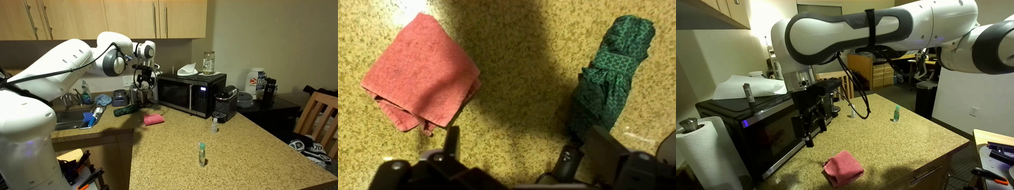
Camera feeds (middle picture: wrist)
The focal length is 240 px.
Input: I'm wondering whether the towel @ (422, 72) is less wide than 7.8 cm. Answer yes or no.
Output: No.
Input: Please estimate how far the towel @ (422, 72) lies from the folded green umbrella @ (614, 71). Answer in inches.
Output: 11.2 in.
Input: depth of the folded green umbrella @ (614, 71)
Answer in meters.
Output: 0.351 m.
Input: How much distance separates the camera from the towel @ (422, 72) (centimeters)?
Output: 34.5 cm.
